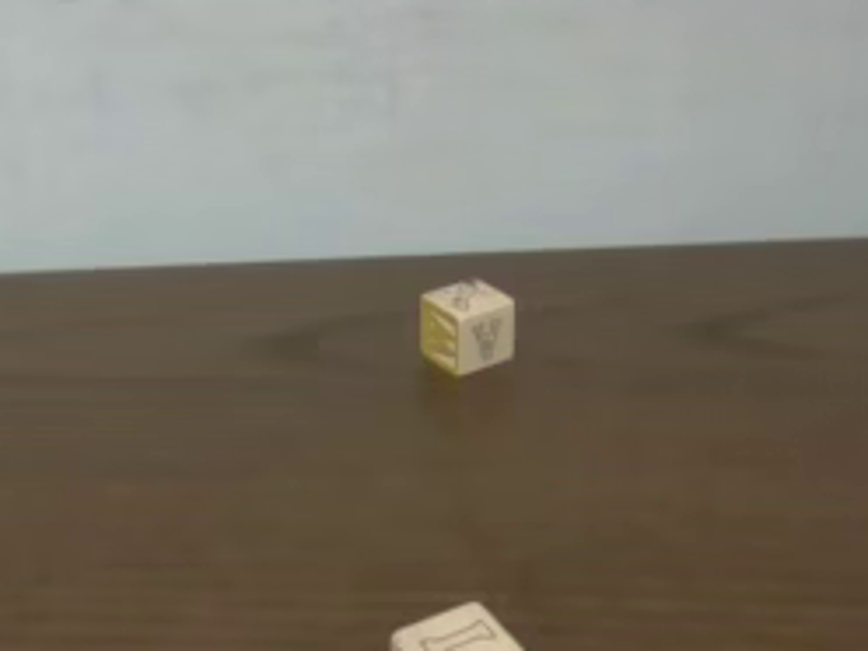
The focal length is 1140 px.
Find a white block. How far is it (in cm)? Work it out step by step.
Pixel: (463, 309)
Edges: (421, 327), (512, 327)
Span in pixels = 512 − 421 = 91 px
Actual span ≈ 4.0 cm
Distance from the camera = focal length × actual span ÷ span in pixels = 1140 × 4.0 ÷ 91 = 50.1 cm
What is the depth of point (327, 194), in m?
0.646
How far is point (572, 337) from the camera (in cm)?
53.2
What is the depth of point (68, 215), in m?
0.654
